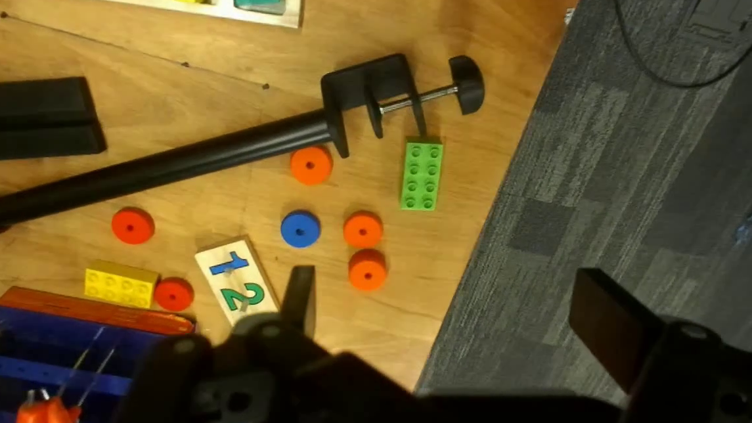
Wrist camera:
estimated depth of the green brick at x=421, y=174: 0.421 m.
distance the green brick at x=421, y=174 to the blue circle at x=301, y=224: 0.123 m.
depth at the black clamp pole at x=163, y=168: 0.397 m.
spatial distance the board at x=236, y=279 to the black clamp pole at x=163, y=168: 0.141 m.
